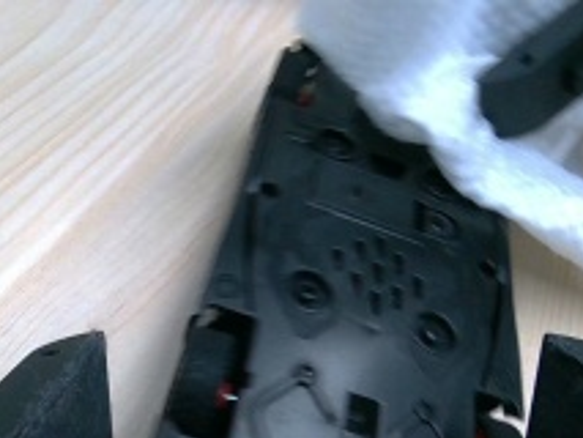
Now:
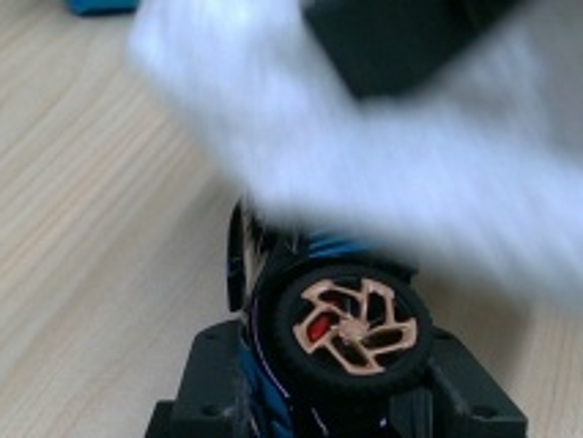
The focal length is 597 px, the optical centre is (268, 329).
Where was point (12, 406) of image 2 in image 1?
out of view
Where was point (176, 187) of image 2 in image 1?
[169, 148]
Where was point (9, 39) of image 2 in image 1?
out of view
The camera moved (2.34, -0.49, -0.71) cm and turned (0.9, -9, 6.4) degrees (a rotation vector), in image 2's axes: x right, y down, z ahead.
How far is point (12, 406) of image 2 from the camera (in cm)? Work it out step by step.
Same point in image 1: out of view, so can't triangulate
Depth ≈ 15.2 cm
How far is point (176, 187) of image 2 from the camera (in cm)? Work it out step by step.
Same point in image 1: (169, 148)
Lens distortion: small
With the camera's turn undone = (169, 148) rotated by (-0.9, 9, -6.4) degrees = (245, 168)
Shift in x = 245 - 176 = 69 px
Pixels from centre = 245 - 268 = -23 px
Depth = (focal length × move right - pixels from centre × move ahead) / shift = (597 × 2.34 - (-23) × (-0.71)) / 69 = (1396.98 - 16.33) / 69 = 1380.65 / 69 = 20.0 cm
